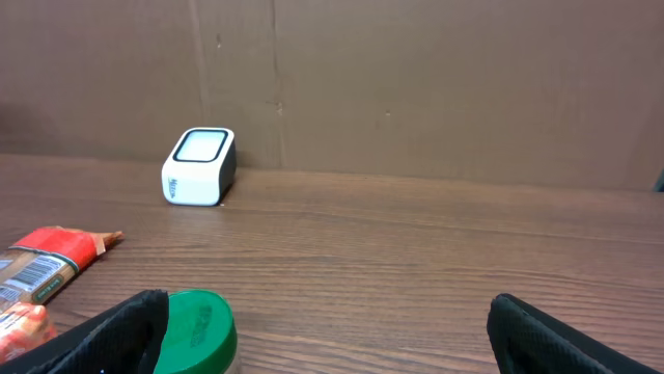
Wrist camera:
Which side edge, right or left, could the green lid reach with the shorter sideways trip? left
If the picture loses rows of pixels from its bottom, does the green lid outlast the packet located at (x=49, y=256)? no
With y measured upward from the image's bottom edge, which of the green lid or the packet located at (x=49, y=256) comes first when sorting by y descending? the packet
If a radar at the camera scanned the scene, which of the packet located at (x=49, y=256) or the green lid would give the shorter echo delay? the green lid
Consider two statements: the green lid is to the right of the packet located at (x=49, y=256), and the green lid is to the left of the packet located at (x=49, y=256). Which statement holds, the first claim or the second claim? the first claim
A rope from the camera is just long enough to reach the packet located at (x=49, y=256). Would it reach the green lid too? yes
